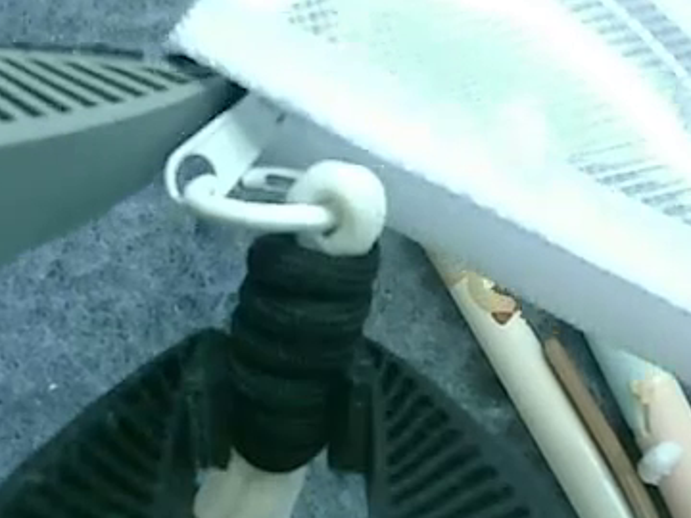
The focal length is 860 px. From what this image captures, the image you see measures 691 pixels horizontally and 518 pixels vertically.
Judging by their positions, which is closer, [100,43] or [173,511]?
[173,511]

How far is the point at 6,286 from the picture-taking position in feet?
0.666

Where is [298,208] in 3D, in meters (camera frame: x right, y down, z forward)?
(-0.006, -0.006, 0.107)

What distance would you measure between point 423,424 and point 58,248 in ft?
0.404

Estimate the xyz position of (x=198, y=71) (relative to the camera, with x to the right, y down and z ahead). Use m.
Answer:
(-0.020, -0.026, 0.116)

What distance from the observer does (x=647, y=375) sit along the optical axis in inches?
6.61

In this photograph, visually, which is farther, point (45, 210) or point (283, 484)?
point (283, 484)

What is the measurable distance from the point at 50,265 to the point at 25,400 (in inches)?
1.21

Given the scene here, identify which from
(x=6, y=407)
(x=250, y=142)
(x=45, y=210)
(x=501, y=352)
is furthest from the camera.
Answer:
(x=6, y=407)

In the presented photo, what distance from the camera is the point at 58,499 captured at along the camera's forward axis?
9.2cm

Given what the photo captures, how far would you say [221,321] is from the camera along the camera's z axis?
19.1 centimetres

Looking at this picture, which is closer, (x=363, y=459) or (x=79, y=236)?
(x=363, y=459)

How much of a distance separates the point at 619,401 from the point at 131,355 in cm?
10.4

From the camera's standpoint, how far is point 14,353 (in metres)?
0.201

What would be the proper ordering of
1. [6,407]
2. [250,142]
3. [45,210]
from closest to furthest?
[45,210] < [250,142] < [6,407]

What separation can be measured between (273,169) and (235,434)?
0.037 meters

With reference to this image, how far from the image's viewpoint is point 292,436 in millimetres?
117

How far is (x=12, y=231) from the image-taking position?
0.300 ft

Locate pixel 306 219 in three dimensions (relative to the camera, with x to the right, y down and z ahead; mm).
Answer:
(-5, -5, 106)

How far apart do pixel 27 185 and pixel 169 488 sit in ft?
0.122

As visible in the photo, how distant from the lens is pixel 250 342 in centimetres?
11.5

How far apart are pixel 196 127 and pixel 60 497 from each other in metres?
0.049

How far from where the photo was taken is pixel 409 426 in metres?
0.108
